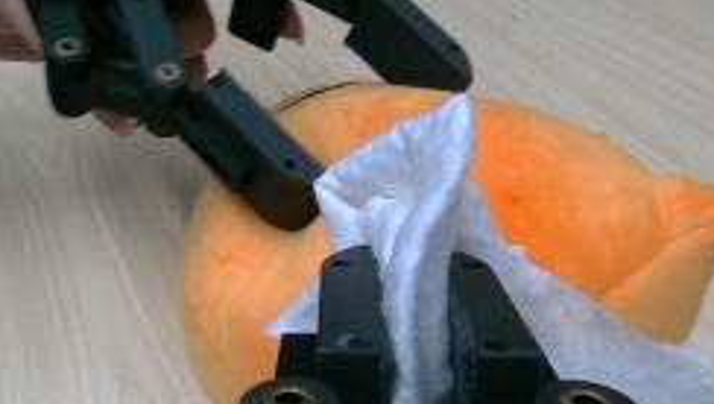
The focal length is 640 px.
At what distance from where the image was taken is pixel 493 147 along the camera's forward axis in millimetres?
134

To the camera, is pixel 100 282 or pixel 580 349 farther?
pixel 100 282

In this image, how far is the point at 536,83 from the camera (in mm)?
340

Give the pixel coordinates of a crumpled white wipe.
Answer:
(405,194)

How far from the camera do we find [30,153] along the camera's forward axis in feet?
1.027

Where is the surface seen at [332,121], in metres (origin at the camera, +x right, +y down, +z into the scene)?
(-0.006, -0.020, 0.160)

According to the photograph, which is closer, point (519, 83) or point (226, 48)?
point (519, 83)

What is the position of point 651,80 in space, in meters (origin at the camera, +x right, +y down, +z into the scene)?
(0.152, -0.062, 0.338)

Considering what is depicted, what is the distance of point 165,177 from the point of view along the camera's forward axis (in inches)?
11.63

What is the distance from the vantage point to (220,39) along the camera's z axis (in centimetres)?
39.2

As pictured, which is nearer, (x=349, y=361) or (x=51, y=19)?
(x=349, y=361)

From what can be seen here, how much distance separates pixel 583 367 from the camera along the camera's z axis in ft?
0.344

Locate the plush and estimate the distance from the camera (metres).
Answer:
[577, 209], 0.118 metres

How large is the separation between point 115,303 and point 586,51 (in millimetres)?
280

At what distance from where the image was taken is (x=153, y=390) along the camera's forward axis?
0.209m

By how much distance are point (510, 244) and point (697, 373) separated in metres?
0.038

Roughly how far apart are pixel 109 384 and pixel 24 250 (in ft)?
0.282

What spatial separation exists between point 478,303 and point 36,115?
32.2cm

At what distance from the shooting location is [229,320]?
120 mm
